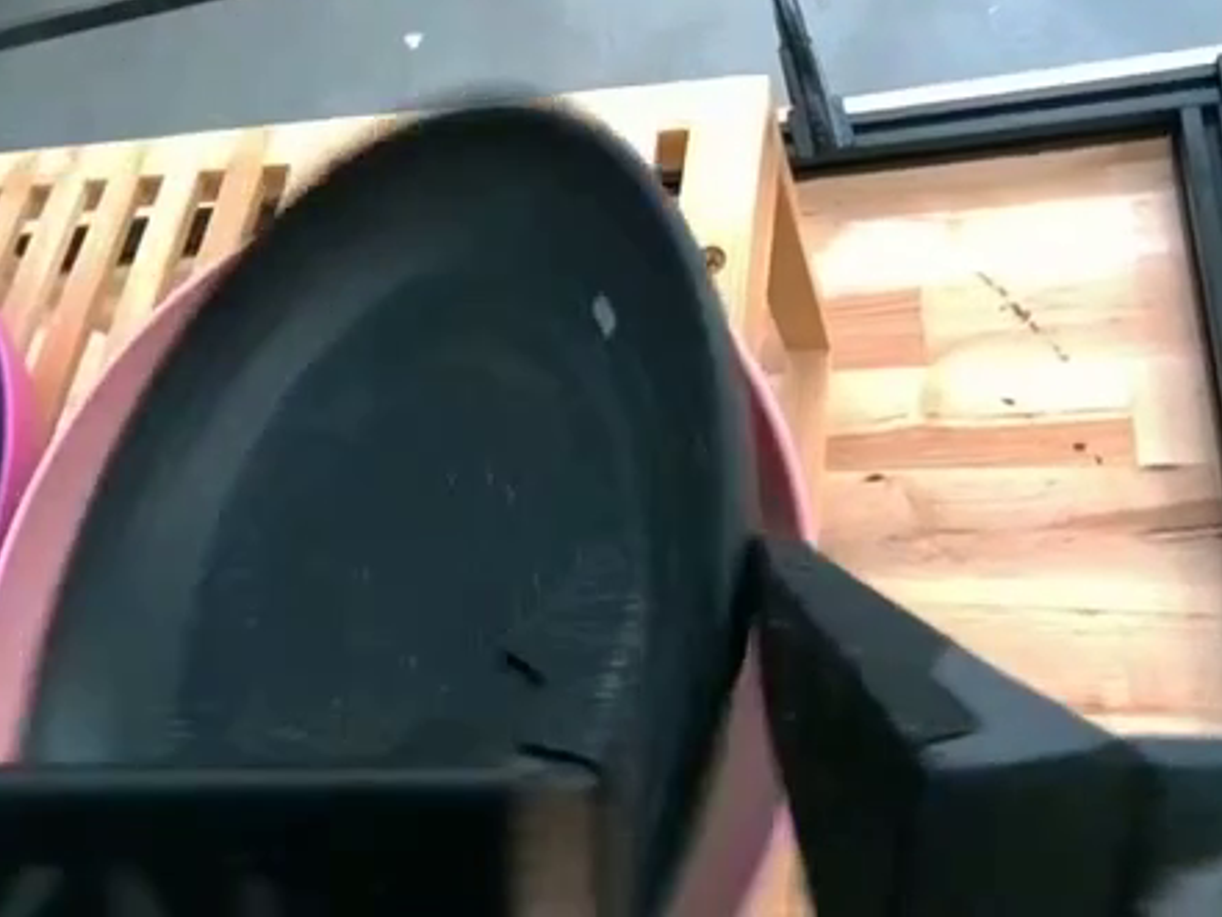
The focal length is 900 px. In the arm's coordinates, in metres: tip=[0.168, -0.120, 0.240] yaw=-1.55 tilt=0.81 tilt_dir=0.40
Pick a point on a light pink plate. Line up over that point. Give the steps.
Light pink plate: at (40, 572)
Spot straight below the gripper: (700, 573)
Gap right in the image ≈ -0.185 m
Gap up in the image ≈ 0.023 m
Image right, in the arm's axes = (cos(yaw), sin(yaw)) = (cos(-1.55), sin(-1.55)) = (0.021, -1.000)
Image up, in the arm's axes = (-sin(yaw), cos(yaw)) = (1.000, 0.021)
Move = gap right × image right + gap up × image up = -0.185 × (0.021, -1.000) + 0.023 × (1.000, 0.021) = (0.019, 0.185) m
New position = tip + move = (0.168, -0.120) + (0.019, 0.185) = (0.187, 0.065) m
Length of the move = √(0.019² + 0.185²) = 0.186 m
Lined up before moving (within 0.02 m)? 0.186 ≥ 0.02, so no
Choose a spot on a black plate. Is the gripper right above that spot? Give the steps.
Black plate: at (375, 447)
Spot straight below the gripper: (700, 573)
Gap right in the image ≈ -0.086 m
Gap up in the image ≈ 0.043 m
Image right, in the arm's axes = (cos(yaw), sin(yaw)) = (cos(-1.55), sin(-1.55)) = (0.021, -1.000)
Image up, in the arm's axes = (-sin(yaw), cos(yaw)) = (1.000, 0.021)
Move = gap right × image right + gap up × image up = -0.086 × (0.021, -1.000) + 0.043 × (1.000, 0.021) = (0.041, 0.087) m
New position = tip + move = (0.168, -0.120) + (0.041, 0.087) = (0.209, -0.033) m
Length of the move = √(0.041² + 0.087²) = 0.096 m
Lined up (within 0.02 m)? 0.096 ≥ 0.02, so no
